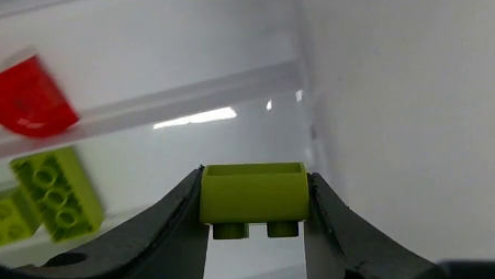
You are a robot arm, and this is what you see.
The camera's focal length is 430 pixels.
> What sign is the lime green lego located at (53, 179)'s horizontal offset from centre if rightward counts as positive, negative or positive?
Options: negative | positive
negative
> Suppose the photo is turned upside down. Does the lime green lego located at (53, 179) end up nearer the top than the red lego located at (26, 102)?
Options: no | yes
yes
